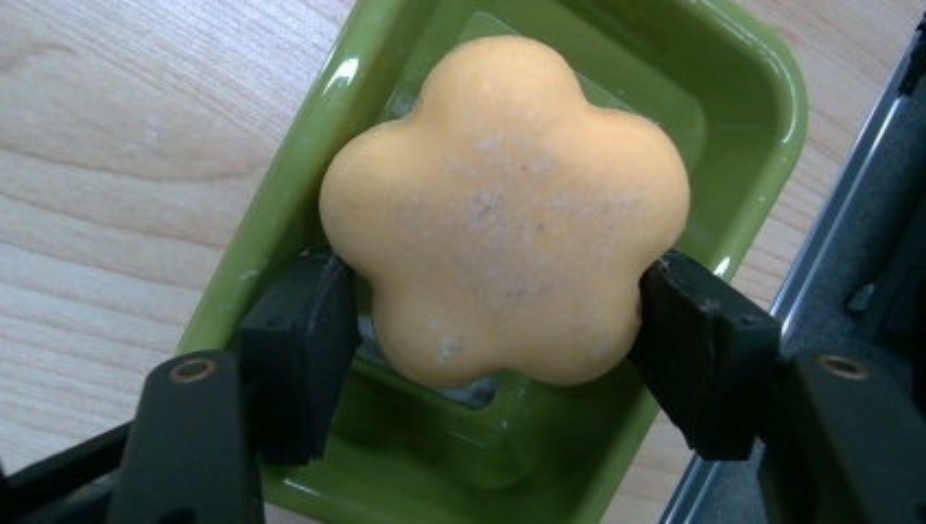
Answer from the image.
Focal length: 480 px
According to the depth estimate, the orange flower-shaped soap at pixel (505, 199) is 0.070 m from the camera.
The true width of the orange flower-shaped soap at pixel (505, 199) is 0.055 m.
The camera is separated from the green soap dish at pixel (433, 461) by 0.116 m.
